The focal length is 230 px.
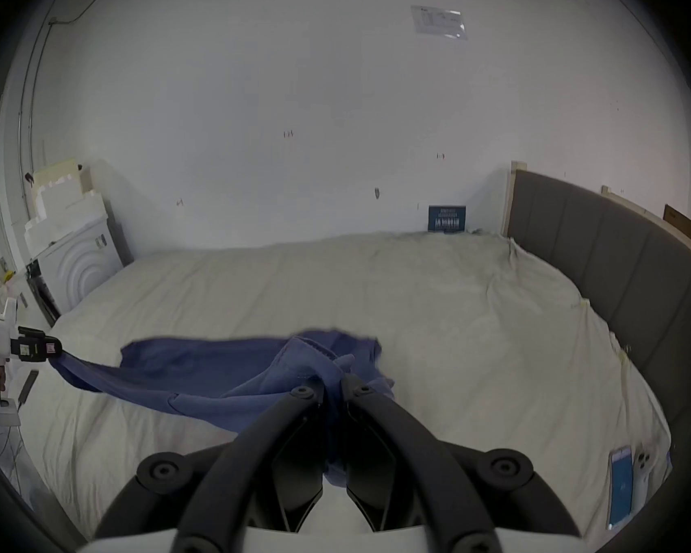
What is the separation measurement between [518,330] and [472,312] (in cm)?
11.6

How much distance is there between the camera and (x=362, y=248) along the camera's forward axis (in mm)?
835

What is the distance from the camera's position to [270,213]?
38.34 inches

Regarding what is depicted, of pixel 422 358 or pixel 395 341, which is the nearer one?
pixel 422 358

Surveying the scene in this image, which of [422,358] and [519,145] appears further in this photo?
[519,145]

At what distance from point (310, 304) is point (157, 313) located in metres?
0.493

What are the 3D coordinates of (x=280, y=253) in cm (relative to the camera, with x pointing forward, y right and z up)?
(87.9, -25.3, 9.0)

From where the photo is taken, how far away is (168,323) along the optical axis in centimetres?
51.3

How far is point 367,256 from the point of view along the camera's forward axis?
772 millimetres

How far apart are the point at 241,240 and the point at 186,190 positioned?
39.8 centimetres

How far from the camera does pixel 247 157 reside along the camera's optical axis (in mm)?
850

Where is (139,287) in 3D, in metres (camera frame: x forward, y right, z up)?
(0.701, -0.850, -0.047)

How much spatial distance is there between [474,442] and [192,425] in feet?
1.454

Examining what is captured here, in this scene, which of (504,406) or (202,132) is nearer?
(504,406)

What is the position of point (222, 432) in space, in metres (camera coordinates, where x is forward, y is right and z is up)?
(0.272, -0.188, -0.243)

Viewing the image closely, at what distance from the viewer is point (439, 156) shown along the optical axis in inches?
32.15

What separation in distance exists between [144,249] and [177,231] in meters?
0.382

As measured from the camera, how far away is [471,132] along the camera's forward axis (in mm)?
746

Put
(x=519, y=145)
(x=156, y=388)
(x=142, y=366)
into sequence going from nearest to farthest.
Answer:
(x=156, y=388)
(x=142, y=366)
(x=519, y=145)

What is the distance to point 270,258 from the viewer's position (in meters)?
0.847

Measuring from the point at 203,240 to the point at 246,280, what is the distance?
58.8 cm

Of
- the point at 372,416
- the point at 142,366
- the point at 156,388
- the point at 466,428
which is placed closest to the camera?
the point at 372,416

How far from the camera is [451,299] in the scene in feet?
1.707
